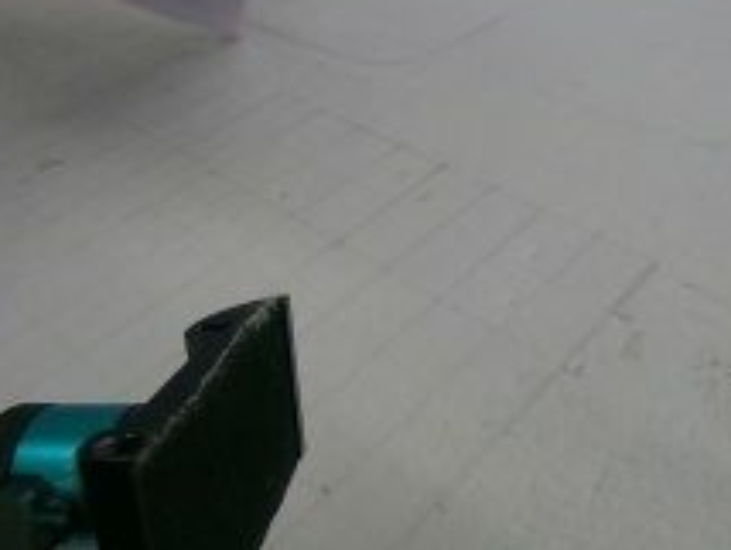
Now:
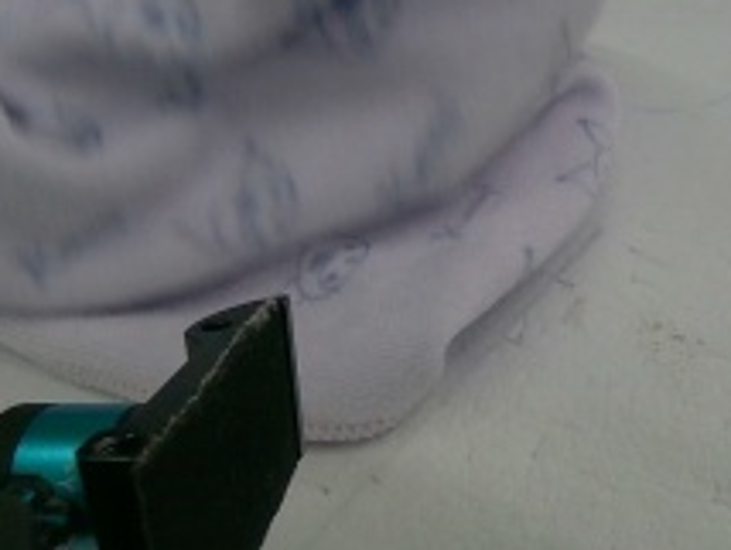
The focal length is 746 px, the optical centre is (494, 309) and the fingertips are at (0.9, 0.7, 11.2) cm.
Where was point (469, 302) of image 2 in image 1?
[525, 332]
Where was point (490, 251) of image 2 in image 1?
[549, 282]
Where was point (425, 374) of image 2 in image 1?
[487, 402]
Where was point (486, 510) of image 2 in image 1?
[552, 541]
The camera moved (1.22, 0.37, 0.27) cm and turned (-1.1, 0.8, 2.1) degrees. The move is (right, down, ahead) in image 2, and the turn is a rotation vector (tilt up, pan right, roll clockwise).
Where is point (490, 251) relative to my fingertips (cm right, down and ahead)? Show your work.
Match in image 1: (549, 282)
Lens distortion: small
With the camera's turn undone = (549, 282) rotated by (1.1, -0.8, -2.1) degrees = (537, 266)
Parallax in x = 537 - 490 = 47 px
Pixels from centre = 537 - 494 = 43 px
Depth = (focal length · move right - pixels from centre · move ahead) / parallax = (746 · 1.22 - 43 · 0.27) / 47 = (910.12 - 11.61) / 47 = 898.51 / 47 = 19.1 cm
Right of the camera = (x - centre x) · depth / focal length = (490 - 494) · 19.1 / 746 = -0.1 cm
Down from the camera = (y - centre y) · depth / focal length = (251 - 309) · 19.1 / 746 = -1.5 cm
Offset = (right, down, depth) - fingertips = (-0.1, -1.5, 19.1) - (0.9, 0.7, 11.2) = (-1.0, -2.2, 7.9) cm
Is that point where the fingertips would close? no
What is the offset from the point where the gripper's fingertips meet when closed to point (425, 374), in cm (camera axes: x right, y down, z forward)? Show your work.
Match in image 1: (487, 402)
Lens distortion: small
With the camera's turn undone = (487, 402) rotated by (1.1, -0.8, -2.1) degrees = (480, 388)
Parallax in x = 480 - 425 = 55 px
Pixels from centre = 480 - 494 = -14 px
Depth = (focal length · move right - pixels from centre · move ahead) / parallax = (746 · 1.22 - (-14) · 0.27) / 55 = (910.12 - (-3.78)) / 55 = 913.9 / 55 = 16.6 cm
Right of the camera = (x - centre x) · depth / focal length = (425 - 494) · 16.6 / 746 = -1.5 cm
Down from the camera = (y - centre y) · depth / focal length = (374 - 309) · 16.6 / 746 = 1.4 cm
Offset = (right, down, depth) - fingertips = (-1.5, 1.4, 16.6) - (0.9, 0.7, 11.2) = (-2.4, 0.7, 5.4) cm
Is that point where the fingertips would close? no
